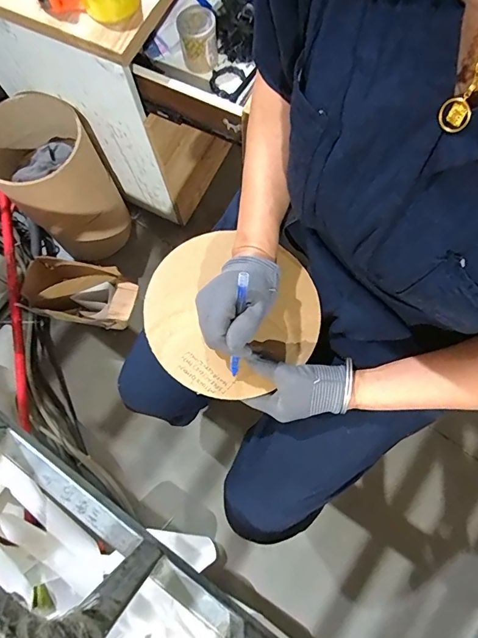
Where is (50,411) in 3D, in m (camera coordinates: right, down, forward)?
(-0.459, 0.225, 0.986)

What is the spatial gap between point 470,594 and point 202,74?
1.231 m

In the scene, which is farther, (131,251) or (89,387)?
(131,251)

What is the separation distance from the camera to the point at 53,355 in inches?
41.03

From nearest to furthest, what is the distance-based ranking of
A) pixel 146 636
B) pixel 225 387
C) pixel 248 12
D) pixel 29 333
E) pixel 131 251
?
1. pixel 225 387
2. pixel 248 12
3. pixel 146 636
4. pixel 29 333
5. pixel 131 251

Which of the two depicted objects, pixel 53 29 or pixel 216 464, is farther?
pixel 216 464

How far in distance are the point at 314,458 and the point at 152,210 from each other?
88.3 centimetres

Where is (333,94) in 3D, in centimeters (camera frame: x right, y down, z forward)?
(6.2, -14.8, 26.7)

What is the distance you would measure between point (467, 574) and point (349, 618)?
285mm

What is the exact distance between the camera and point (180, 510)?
0.947m

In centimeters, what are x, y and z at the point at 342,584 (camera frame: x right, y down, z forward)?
(23.0, 58.7, 89.8)

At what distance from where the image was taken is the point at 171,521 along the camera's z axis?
3.090 feet

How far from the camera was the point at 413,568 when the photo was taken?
899 millimetres

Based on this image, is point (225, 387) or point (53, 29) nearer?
point (225, 387)

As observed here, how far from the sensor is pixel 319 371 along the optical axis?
0.421 m

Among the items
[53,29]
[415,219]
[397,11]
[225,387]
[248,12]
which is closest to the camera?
[397,11]

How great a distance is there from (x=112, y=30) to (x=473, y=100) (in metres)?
0.598

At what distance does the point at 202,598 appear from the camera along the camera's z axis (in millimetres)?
614

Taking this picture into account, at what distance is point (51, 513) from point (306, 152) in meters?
0.906

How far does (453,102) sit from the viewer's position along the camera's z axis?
22.3 centimetres

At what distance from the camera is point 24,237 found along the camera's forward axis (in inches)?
42.83

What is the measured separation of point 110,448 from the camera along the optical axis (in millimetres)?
969

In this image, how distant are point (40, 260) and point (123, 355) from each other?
29.1 centimetres
